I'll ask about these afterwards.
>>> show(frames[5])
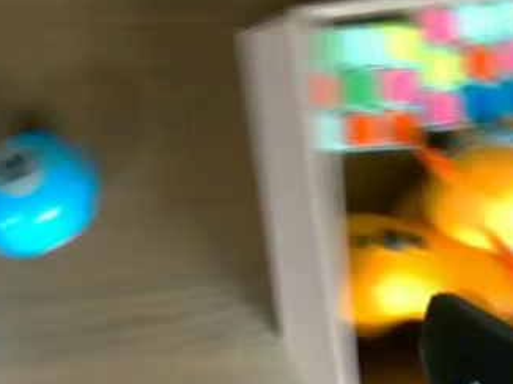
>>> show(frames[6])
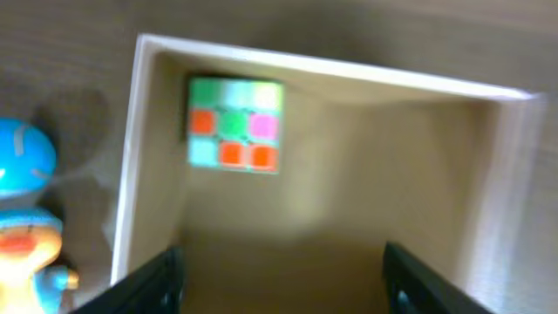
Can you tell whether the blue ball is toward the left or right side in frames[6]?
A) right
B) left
B)
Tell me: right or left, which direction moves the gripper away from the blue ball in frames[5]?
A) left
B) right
B)
